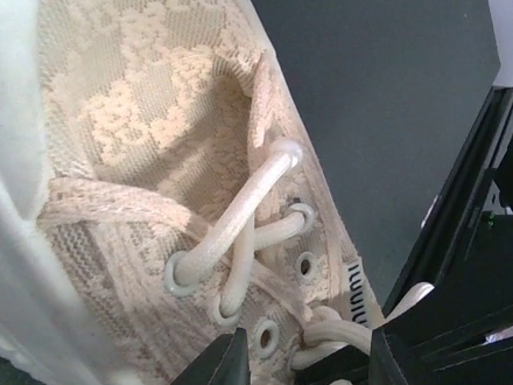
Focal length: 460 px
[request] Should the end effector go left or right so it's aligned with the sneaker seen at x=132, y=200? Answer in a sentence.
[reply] In this image, the sneaker seen at x=132, y=200 sits on the gripper's left.
